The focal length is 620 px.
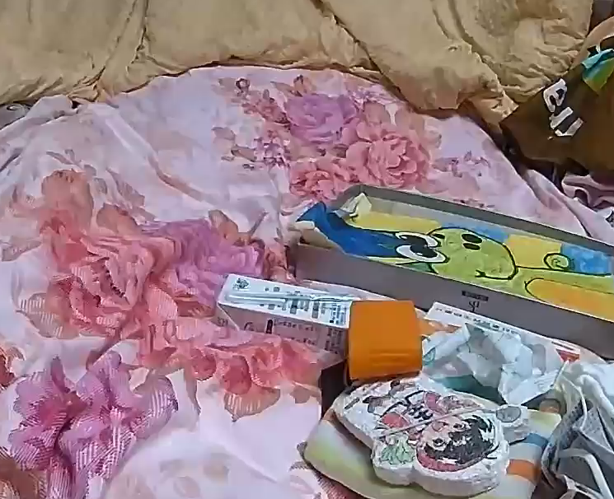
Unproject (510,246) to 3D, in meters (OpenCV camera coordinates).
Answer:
(0.250, -0.013, 0.732)

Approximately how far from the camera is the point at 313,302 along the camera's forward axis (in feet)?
1.498

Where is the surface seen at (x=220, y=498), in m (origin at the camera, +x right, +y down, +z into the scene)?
(-0.037, 0.109, 0.254)

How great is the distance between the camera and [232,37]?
989 mm

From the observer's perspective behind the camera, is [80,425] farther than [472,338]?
No

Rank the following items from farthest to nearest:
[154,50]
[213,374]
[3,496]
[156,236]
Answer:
[154,50] > [156,236] > [213,374] > [3,496]

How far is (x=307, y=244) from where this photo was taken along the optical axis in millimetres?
579

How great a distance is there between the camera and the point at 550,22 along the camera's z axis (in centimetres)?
101.9

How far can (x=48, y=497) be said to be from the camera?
24.0cm

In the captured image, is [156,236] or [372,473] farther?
[156,236]

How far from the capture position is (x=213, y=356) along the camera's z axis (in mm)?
348

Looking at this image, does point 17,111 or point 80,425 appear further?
point 17,111

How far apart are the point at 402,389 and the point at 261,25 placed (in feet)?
2.720

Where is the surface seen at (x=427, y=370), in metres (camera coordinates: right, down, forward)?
(0.068, 0.066, 0.338)

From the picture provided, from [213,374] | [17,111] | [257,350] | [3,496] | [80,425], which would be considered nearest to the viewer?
[3,496]

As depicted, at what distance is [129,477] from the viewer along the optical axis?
0.259 m

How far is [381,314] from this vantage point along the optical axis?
1.180 ft

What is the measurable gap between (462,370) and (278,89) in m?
0.710

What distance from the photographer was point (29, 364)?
0.940ft

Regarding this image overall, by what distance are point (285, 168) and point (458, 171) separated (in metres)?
0.267

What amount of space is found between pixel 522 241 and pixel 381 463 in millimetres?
538

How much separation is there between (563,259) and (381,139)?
1.138 ft

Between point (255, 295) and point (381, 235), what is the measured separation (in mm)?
302
